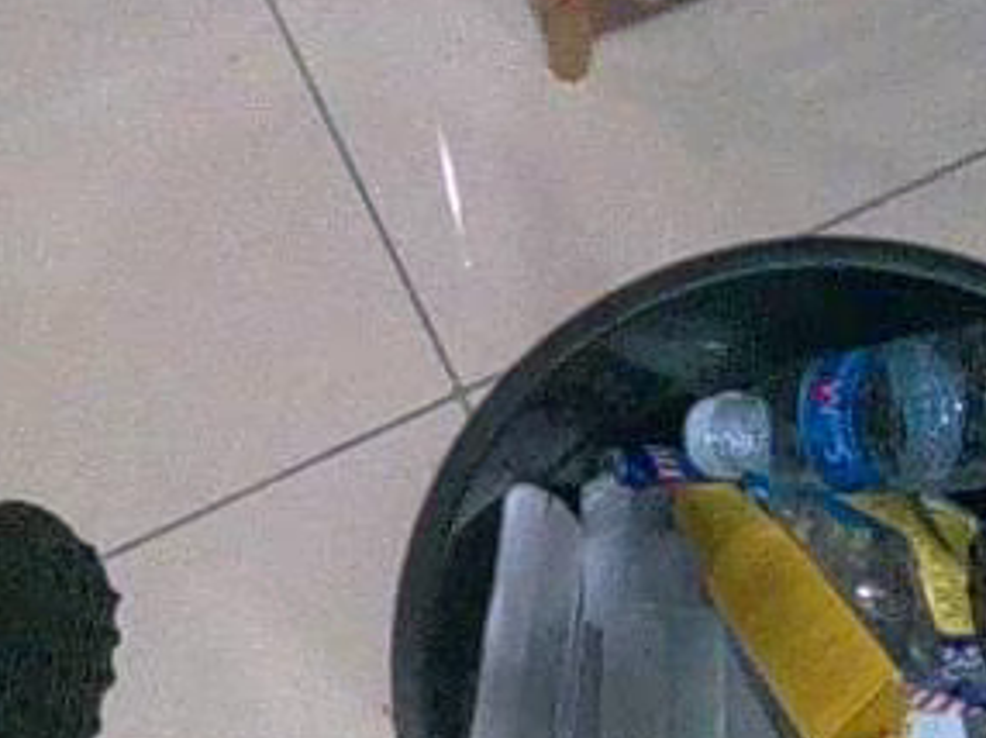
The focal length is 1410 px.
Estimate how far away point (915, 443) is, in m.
0.433
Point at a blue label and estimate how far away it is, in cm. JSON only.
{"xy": [832, 436], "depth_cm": 45.3}
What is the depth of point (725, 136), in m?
0.719
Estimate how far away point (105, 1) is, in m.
0.773
